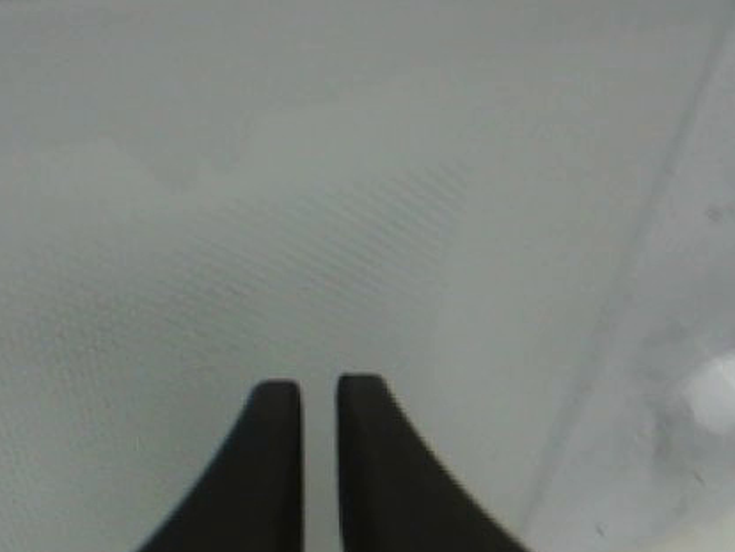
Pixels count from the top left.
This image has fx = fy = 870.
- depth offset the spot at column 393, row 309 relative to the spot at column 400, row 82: 3.6 cm
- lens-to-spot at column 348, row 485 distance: 10.1 cm
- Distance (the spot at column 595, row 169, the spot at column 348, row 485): 8.2 cm
